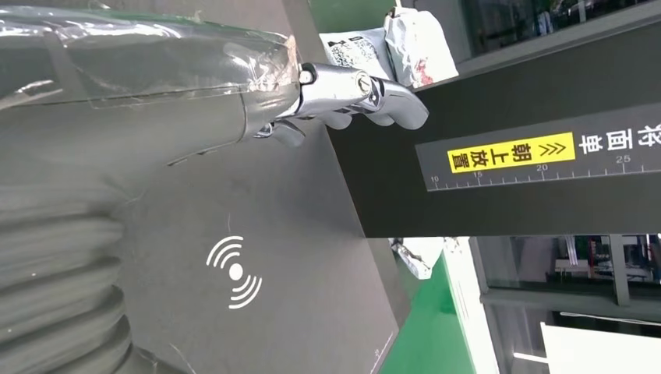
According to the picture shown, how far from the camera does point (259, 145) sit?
10.85 inches

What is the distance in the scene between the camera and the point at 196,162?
228mm
